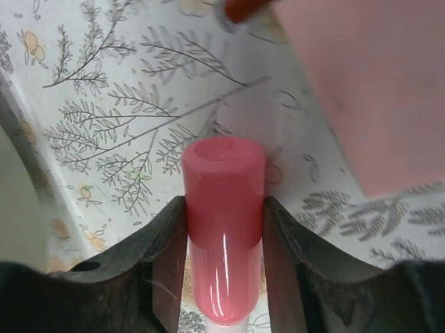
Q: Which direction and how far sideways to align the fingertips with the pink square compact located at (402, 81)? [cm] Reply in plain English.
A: The side offset from the fingertips to the pink square compact located at (402, 81) works out to 5.2 cm right.
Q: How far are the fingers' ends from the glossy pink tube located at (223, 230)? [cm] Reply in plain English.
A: The gap from the gripper tips to the glossy pink tube located at (223, 230) is around 2.0 cm.
